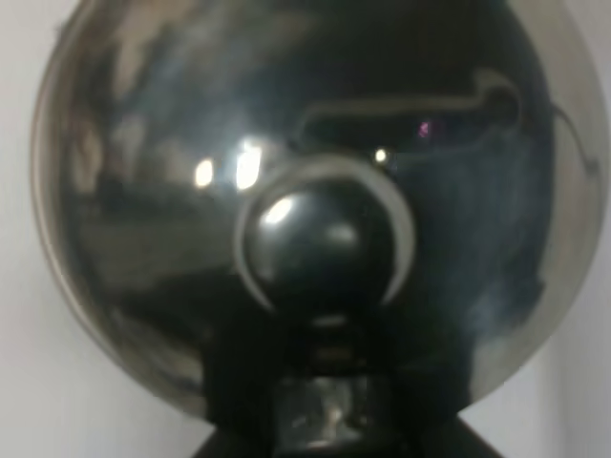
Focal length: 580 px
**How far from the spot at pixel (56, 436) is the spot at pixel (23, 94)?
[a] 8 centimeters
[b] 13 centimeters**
[b]

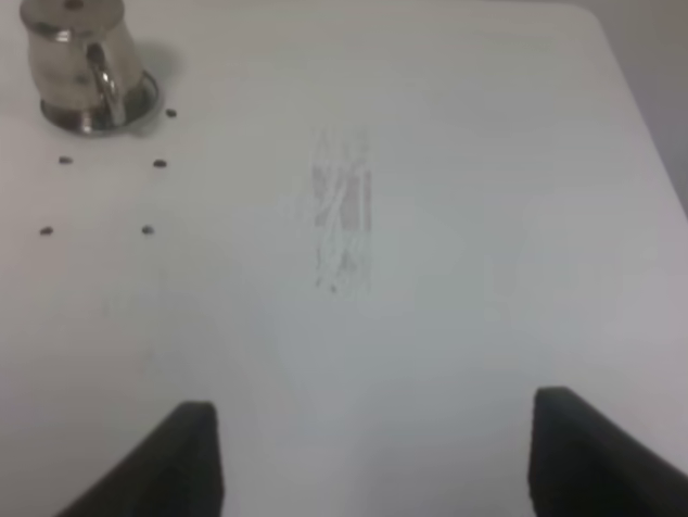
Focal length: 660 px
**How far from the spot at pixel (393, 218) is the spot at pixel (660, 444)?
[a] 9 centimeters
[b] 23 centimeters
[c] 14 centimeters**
[b]

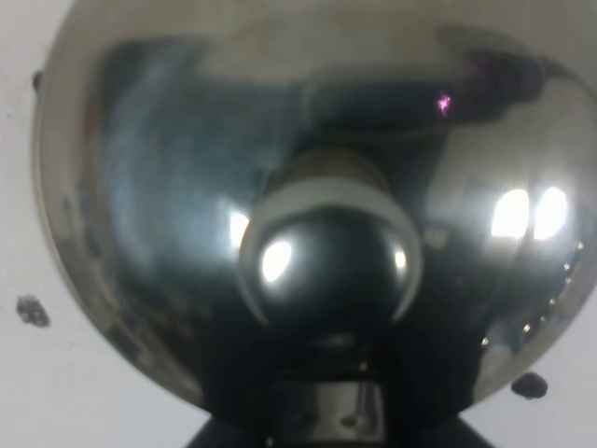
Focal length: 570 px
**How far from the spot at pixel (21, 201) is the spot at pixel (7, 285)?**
3 centimeters

